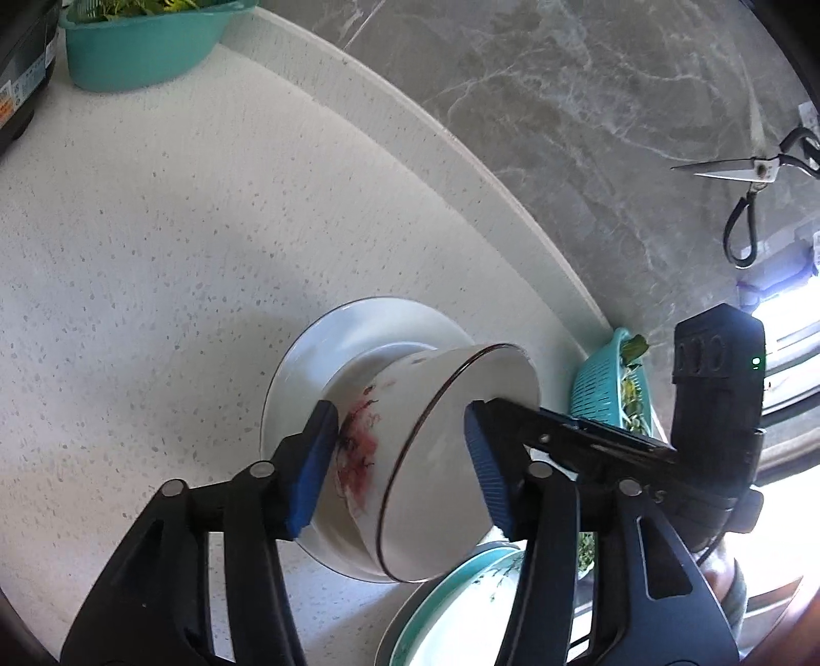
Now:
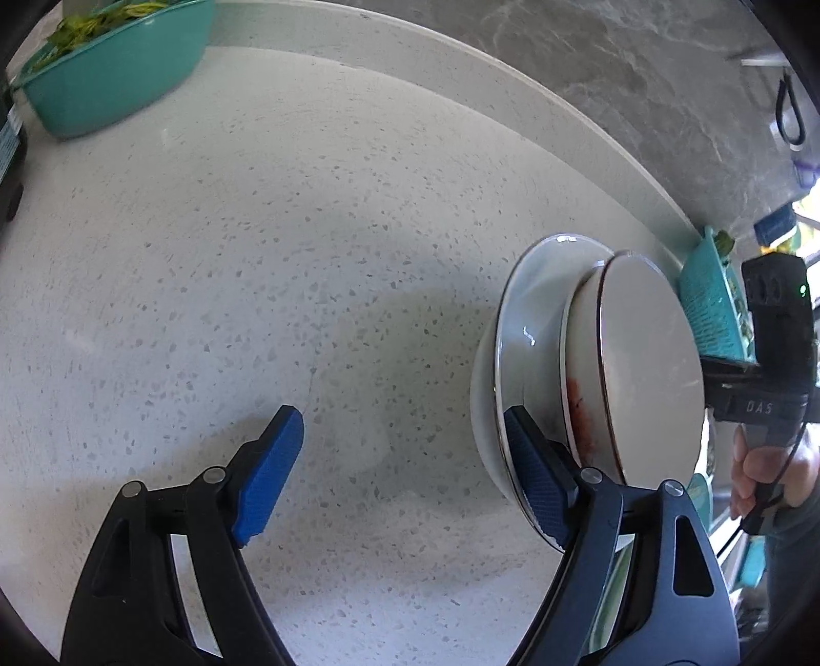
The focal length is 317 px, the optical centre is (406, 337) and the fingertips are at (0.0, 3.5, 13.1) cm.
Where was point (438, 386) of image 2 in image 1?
[263, 389]
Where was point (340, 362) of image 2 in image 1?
[197, 347]
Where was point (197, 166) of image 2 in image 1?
[157, 160]
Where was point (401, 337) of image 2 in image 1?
[248, 344]
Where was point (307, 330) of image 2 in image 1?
[183, 316]
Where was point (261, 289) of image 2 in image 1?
[163, 275]
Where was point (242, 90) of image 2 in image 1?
[221, 101]
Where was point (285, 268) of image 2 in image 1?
[184, 265]
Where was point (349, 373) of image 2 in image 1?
[201, 357]
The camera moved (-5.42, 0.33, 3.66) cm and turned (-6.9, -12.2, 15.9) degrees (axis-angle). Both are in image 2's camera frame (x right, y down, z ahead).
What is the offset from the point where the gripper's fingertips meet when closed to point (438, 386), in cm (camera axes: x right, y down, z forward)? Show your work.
In image 1: (263, 389)
Lens distortion: too large to triangulate
Depth ≈ 15.7 cm
Right of the camera = (x − centre x) × depth ÷ focal length = (438 − 406) × 15.7 ÷ 317 = 1.6 cm
Down from the camera = (y − centre y) × depth ÷ focal length = (386 − 337) × 15.7 ÷ 317 = 2.4 cm
Offset = (right, down, depth) − fingertips = (1.6, 2.4, 15.7) − (0.0, 3.5, 13.1) = (1.6, -1.1, 2.6) cm
If I closed now, would that point be between the fingertips? no
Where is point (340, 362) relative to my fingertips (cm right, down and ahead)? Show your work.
In image 1: (197, 347)
Lens distortion: too large to triangulate
Depth ≈ 14.2 cm
Right of the camera = (x − centre x) × depth ÷ focal length = (340 − 406) × 14.2 ÷ 317 = -3.0 cm
Down from the camera = (y − centre y) × depth ÷ focal length = (362 − 337) × 14.2 ÷ 317 = 1.1 cm
Offset = (right, down, depth) − fingertips = (-3.0, 1.1, 14.2) − (0.0, 3.5, 13.1) = (-3.0, -2.4, 1.1) cm
If I closed now, would that point be between the fingertips? no
